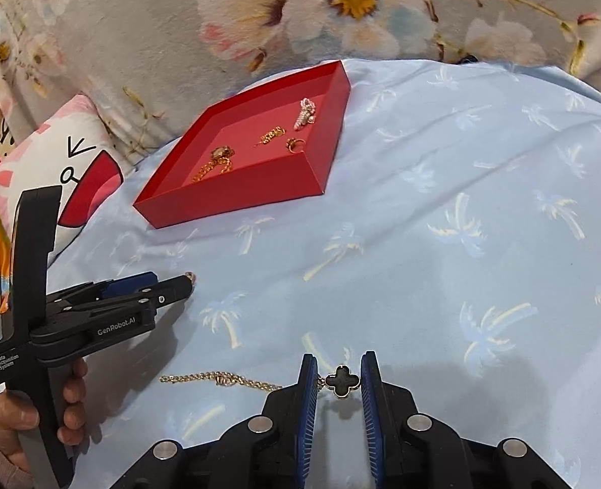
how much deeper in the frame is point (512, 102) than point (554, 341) 15.7 cm
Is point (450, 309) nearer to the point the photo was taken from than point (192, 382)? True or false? true
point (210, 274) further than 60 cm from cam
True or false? false
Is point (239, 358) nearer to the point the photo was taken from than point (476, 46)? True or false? true
